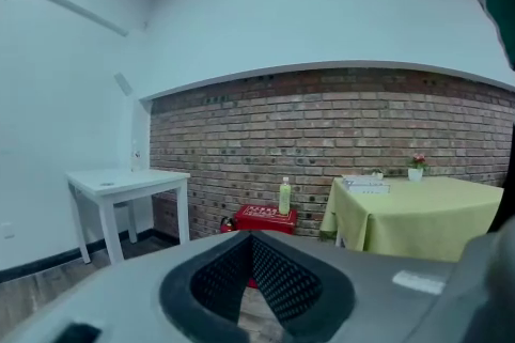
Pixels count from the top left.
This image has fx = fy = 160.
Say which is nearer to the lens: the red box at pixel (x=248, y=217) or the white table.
the white table
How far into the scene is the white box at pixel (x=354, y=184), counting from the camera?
55.4 cm
